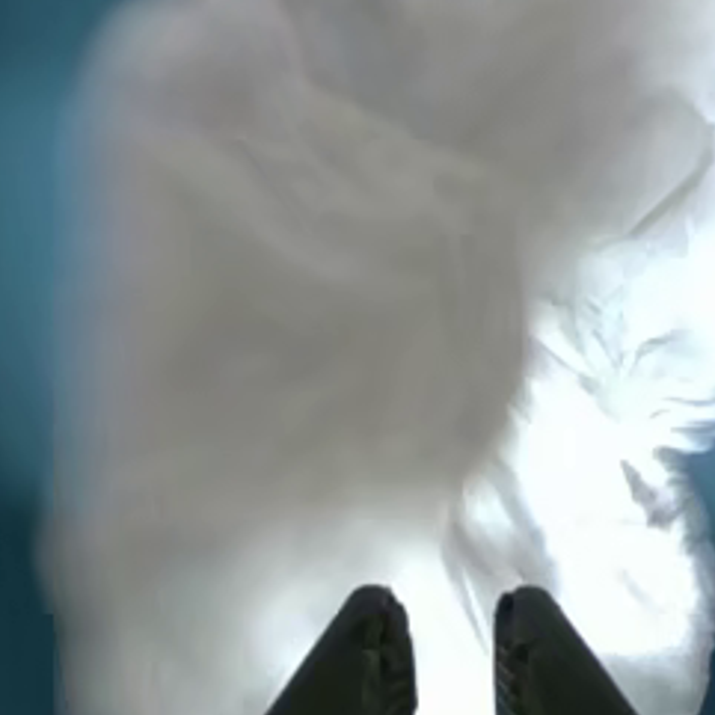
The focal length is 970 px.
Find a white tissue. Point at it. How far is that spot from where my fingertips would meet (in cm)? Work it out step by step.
Where the fingertips would meet: at (430, 636), depth ≈ 9.5 cm
White tissue: at (464, 179), depth ≈ 18.5 cm
Ahead = object depth − fingertip depth = 18.5 − 9.5 = 9.0 cm
Right of the fingertips ≈ 0.6 cm
Down from the fingertips ≈ -5.6 cm
Straight-line distance = √(ahead² + right² + down²) = √(9.0² + 0.6² + (-5.6)²) = 10.6 cm
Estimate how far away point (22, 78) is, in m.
0.17
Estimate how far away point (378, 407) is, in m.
0.18
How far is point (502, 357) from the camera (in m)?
0.18
